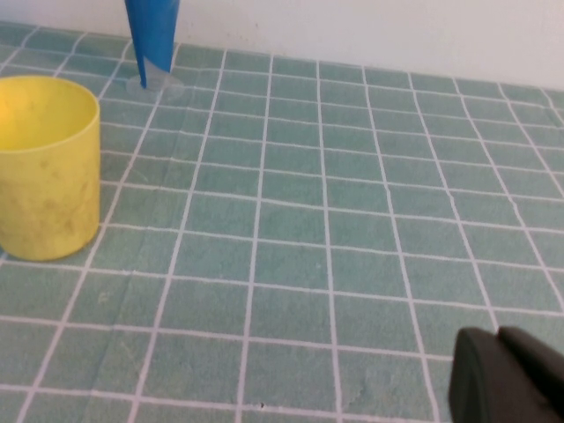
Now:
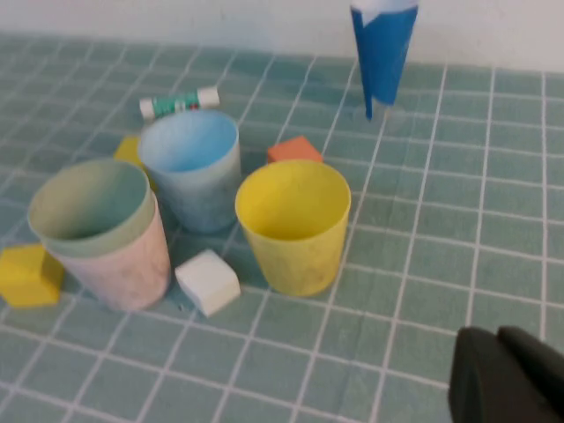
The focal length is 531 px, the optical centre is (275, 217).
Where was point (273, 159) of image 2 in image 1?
hidden
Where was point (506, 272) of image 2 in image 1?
[289, 222]
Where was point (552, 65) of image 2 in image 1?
[323, 54]
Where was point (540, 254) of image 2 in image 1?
[321, 204]
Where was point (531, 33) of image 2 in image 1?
[302, 18]
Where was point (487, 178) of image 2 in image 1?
[267, 142]
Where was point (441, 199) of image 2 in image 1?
[222, 160]
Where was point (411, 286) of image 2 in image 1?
[188, 241]
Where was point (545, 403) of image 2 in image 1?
on the gripper
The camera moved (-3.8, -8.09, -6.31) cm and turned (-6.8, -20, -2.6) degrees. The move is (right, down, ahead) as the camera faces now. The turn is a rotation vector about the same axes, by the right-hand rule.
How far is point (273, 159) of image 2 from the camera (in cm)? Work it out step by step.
Match in image 1: hidden, so can't triangulate
Depth by eye ~ 48.1 cm
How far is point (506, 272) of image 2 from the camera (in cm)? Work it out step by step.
Match in image 1: (289, 222)
Lens distortion: small
Without the rotation = (289, 222) rotated by (6.8, 20, 2.6) degrees = (486, 161)
Shift in y = 161 - 272 = -111 px
Pixels from centre = 161 - 217 = -56 px
Depth = (focal length * move down - pixels from centre * move ahead) / shift = (531 * (-8.09) - (-56) * (-6.31)) / (-111) = (-4295.79 - 353.36) / (-111) = -4649.15 / (-111) = 41.9 cm
